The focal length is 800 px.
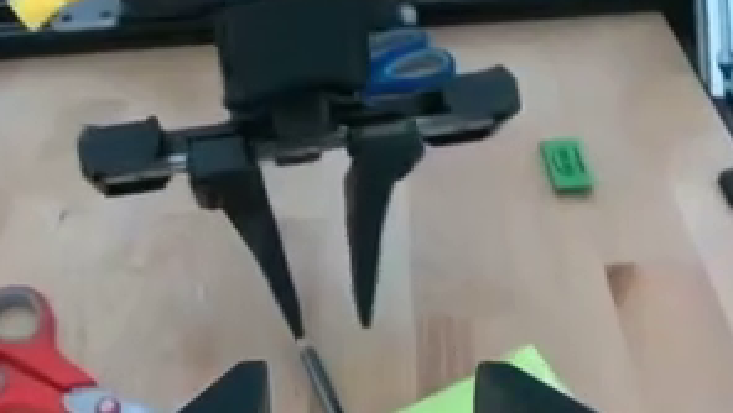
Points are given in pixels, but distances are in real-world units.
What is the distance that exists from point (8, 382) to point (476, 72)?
0.826 feet

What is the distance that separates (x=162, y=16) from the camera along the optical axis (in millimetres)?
601

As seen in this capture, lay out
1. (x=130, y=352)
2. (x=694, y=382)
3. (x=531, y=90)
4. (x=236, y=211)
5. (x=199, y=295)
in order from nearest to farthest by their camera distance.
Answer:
(x=236, y=211)
(x=694, y=382)
(x=130, y=352)
(x=199, y=295)
(x=531, y=90)

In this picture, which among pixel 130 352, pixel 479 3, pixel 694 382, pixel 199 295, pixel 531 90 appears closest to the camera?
pixel 694 382

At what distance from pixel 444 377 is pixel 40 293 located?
0.215 meters

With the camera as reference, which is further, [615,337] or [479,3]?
[479,3]

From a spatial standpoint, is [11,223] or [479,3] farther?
[479,3]

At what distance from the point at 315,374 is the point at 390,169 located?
0.100 m

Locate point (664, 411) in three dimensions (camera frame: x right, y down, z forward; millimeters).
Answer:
(122, 85, 335)

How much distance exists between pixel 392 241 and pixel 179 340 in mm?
122

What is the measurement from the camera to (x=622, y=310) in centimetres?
37.9

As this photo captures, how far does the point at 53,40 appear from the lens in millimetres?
602

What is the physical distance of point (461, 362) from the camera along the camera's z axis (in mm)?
361

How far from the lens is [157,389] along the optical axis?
1.170 feet

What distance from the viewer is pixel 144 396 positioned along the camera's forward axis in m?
0.354

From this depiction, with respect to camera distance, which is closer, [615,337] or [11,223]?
[615,337]

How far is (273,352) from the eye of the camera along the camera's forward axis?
370 millimetres

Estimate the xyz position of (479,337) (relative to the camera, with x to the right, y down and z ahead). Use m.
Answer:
(0.051, 0.061, 0.370)

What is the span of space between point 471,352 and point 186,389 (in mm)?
130

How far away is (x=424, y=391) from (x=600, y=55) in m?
0.303

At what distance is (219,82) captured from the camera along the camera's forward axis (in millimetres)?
562

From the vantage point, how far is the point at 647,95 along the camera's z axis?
51.4cm

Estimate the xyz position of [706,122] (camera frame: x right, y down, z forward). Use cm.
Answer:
(19.8, -4.8, 48.9)
